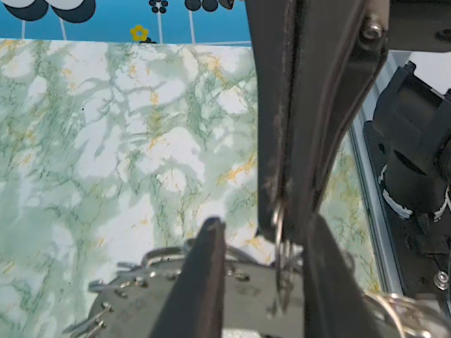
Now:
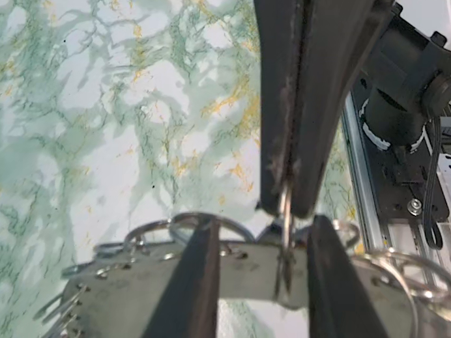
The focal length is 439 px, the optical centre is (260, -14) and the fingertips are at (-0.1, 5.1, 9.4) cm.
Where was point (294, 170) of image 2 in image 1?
[287, 189]
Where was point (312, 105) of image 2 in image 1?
[302, 129]
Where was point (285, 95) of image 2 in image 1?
[278, 121]
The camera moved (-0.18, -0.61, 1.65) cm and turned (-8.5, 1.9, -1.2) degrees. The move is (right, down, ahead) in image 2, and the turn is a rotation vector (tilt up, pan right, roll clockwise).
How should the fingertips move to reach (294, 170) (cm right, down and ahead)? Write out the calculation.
Same point in image 1: (287, 189)
Lens distortion: small
Corrected for the turn = (287, 189) rotated by (8.5, -1.9, 1.2) degrees = (268, 115)
Disparity in y = 115 - 170 = -55 px
Pixels from centre = 115 - (-14) = 129 px
Depth = (focal length * move down - pixels from centre * move ahead) / disparity = (439 * (-0.61) - 129 * 1.65) / (-55) = (-267.79 - 212.85) / (-55) = -480.64 / (-55) = 8.7 cm
Right of the camera ≈ 0.7 cm
Down from the camera ≈ 3.4 cm
Offset = (right, down, depth) - fingertips = (0.7, 3.4, 8.7) - (-0.1, 5.1, 9.4) = (0.8, -1.7, -0.7) cm
Would the fingertips close on that exact spot? maybe
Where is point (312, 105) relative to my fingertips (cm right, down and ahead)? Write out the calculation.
Same point in image 1: (302, 129)
Lens distortion: small
Corrected for the turn = (302, 129) rotated by (8.5, -1.9, 1.2) degrees = (284, 60)
Disparity in y = 60 - 105 = -45 px
Pixels from centre = 60 - (-14) = 74 px
Depth = (focal length * move down - pixels from centre * move ahead) / disparity = (439 * (-0.61) - 74 * 1.65) / (-45) = (-267.79 - 122.1) / (-45) = -389.89 / (-45) = 8.7 cm
Right of the camera ≈ 1.0 cm
Down from the camera ≈ 2.2 cm
Offset = (right, down, depth) - fingertips = (1.0, 2.2, 8.7) - (-0.1, 5.1, 9.4) = (1.1, -2.9, -0.7) cm
Would the fingertips close on that exact spot? no
